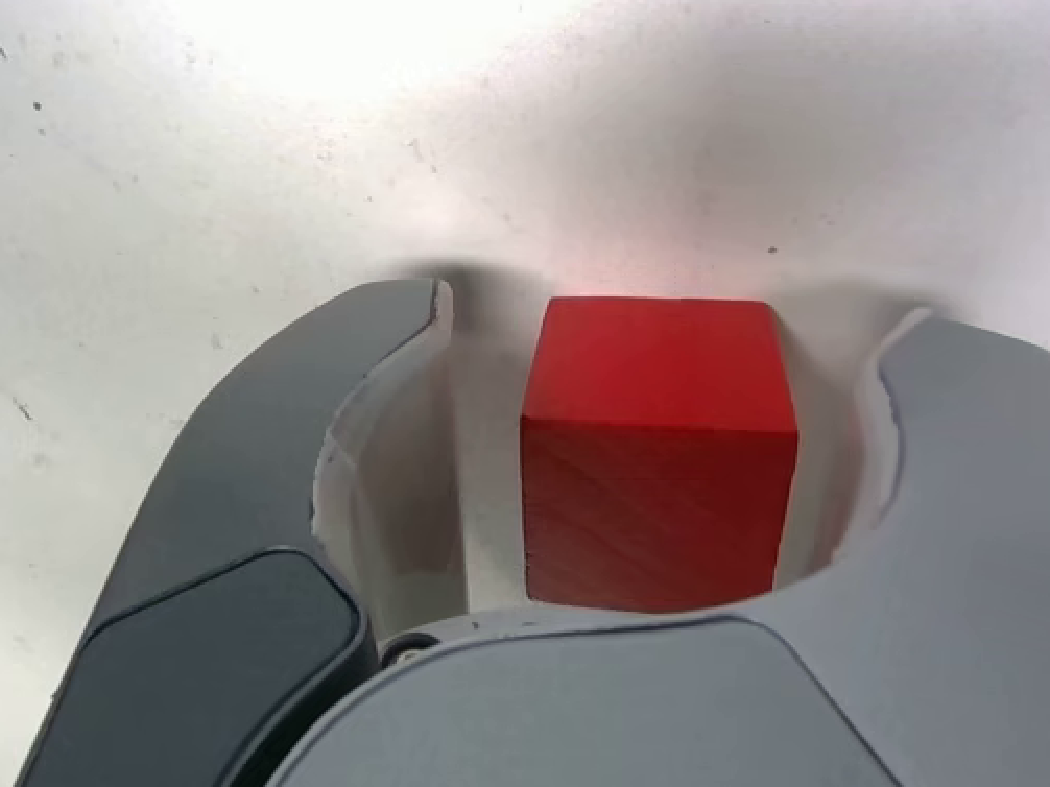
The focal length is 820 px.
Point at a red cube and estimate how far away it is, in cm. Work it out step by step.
Pixel: (658, 416)
Opposite edges: (520, 454), (796, 454)
Apparent size = 796 - 520 = 276 px
Physical size ≈ 3.9 cm
Distance = focal length × physical size / apparent size = 820 × 3.9 / 276 = 11.6 cm
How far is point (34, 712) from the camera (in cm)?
29.0
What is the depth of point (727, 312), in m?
0.143
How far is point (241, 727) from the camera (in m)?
0.062
